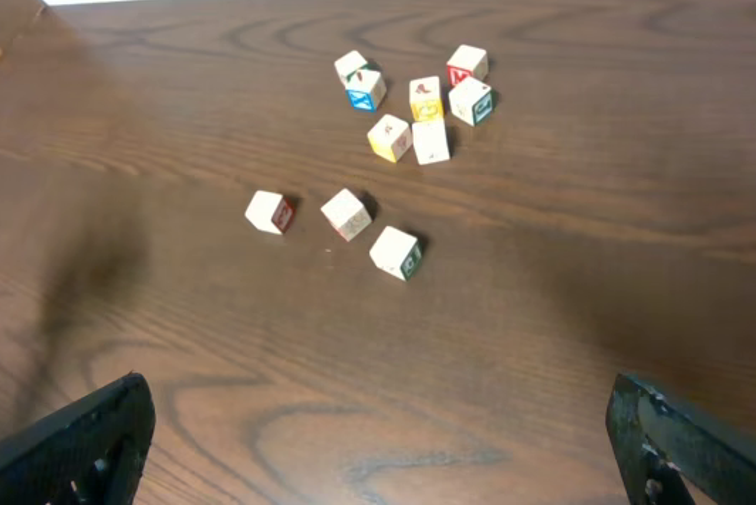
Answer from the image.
Question: Does the number-one block at column 270, row 212 sit on the left-hand side of the gripper in this picture? Yes or no?
Answer: Yes.

Question: Along the approach direction, how far must the gripper still advance to reach the number-one block at column 270, row 212? Round it.
Answer: 13 inches.

Question: Is the pale cube at column 394, row 251 still farther away than 19 inches along the line the tool tip is pointing? Yes or no?
Answer: No.

